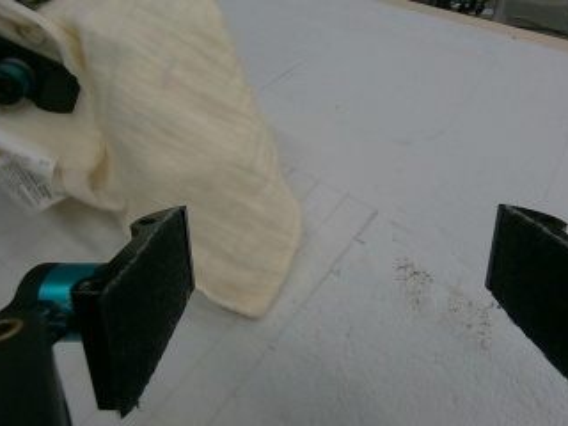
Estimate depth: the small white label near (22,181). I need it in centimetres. Maybe 19.4 centimetres.
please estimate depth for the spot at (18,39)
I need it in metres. 0.186 metres or so.
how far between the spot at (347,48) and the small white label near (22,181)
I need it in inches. About 10.5 inches apart.
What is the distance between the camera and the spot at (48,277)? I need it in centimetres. I'd say 7.5 centimetres.
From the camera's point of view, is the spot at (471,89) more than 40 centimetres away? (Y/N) N
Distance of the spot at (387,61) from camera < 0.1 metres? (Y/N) N
